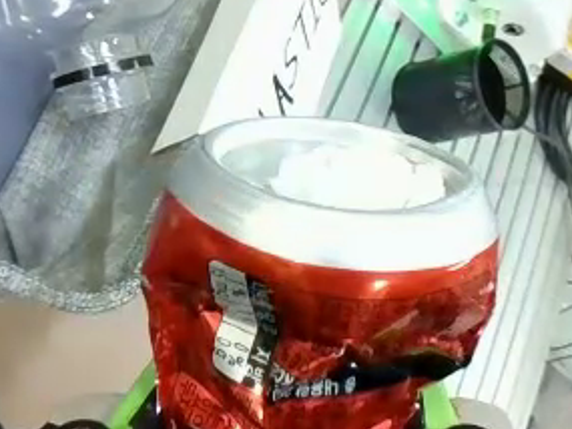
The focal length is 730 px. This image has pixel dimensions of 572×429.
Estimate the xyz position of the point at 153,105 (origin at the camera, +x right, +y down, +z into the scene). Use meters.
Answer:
(-0.069, -0.057, 0.373)

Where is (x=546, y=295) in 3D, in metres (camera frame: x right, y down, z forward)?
(0.317, 0.100, 0.845)

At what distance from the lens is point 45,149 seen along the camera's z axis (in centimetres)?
33.9

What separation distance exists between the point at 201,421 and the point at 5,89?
26.4cm

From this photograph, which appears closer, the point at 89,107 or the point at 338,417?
the point at 338,417

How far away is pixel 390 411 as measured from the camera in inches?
4.44

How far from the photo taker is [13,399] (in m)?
0.32

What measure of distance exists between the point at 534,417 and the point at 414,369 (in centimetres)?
84.1

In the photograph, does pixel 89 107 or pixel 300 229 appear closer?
pixel 300 229

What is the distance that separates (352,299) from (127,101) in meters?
0.29

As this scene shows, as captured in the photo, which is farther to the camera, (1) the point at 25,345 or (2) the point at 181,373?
(1) the point at 25,345

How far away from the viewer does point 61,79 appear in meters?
0.35

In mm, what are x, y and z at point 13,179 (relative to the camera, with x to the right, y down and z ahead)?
(-129, -16, 328)

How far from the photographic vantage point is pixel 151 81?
37.3 cm

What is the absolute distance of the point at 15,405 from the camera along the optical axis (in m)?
0.32

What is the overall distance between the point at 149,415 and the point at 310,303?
40 millimetres

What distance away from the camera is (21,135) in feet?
1.09

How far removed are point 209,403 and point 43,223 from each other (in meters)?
0.25

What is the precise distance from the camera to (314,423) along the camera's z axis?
0.364 ft

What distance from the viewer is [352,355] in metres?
0.11

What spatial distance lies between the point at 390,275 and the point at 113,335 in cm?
28.1
